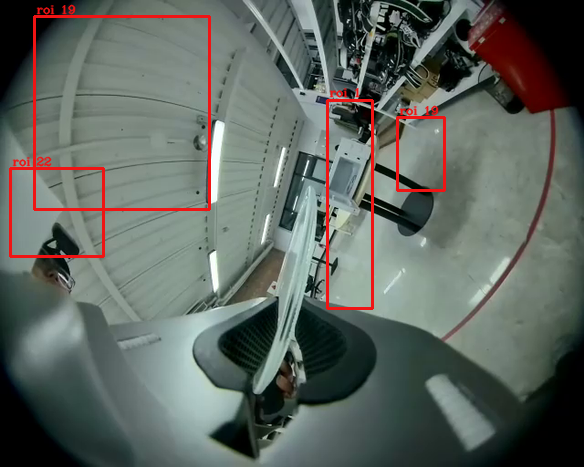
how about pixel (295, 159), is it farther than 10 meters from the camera no
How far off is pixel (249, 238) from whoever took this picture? 4.99 meters
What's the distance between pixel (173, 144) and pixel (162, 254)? 1.71 meters
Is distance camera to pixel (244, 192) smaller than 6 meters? yes
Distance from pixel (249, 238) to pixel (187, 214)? 2.99 meters
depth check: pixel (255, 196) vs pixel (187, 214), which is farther pixel (255, 196)
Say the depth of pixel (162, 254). 1.78 meters
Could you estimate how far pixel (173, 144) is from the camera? 1.30 meters
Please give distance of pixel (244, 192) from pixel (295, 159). 3.17 meters
